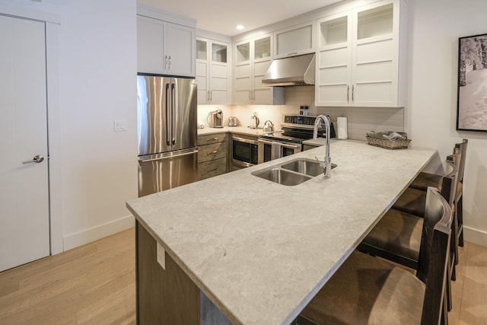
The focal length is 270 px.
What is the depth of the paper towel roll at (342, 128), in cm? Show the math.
Edges: (341, 116), (342, 139)
Actual span ~ 30.5 cm
Apparent span = sqrt((342 - 341)**2 + (139 - 116)**2) = 23 px
Depth = focal length * actual span / apparent span = 270 * 30.5 / 23 = 358.0 cm
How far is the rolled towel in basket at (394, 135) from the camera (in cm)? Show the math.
Edges: (382, 136), (407, 136)
Actual span ~ 26.2 cm
Apparent span = 407 - 382 = 25 px
Depth = focal length * actual span / apparent span = 270 * 26.2 / 25 = 283.0 cm
